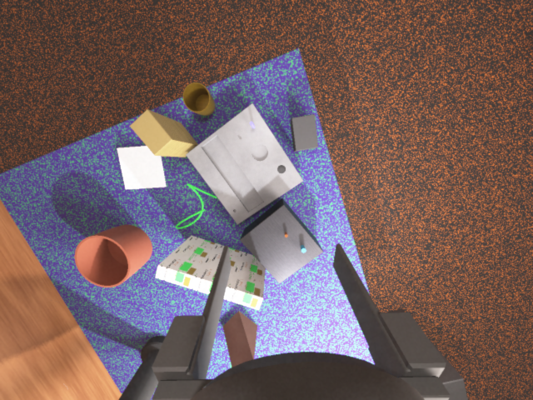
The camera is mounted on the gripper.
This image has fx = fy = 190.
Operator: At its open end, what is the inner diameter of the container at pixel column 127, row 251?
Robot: 4 inches
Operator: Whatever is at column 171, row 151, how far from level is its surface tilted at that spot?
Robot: 90 degrees
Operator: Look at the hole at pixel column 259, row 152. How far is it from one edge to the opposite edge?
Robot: 1 inch
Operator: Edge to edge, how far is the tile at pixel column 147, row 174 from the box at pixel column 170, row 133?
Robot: 1 inch
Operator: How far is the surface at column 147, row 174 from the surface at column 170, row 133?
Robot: 6 inches
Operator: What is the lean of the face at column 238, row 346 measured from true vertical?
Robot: 35 degrees
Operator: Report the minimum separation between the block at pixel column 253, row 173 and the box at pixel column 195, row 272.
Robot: 3 inches
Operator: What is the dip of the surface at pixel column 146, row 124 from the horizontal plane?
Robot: 0 degrees
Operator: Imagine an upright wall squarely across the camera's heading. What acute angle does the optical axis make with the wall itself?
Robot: 12 degrees
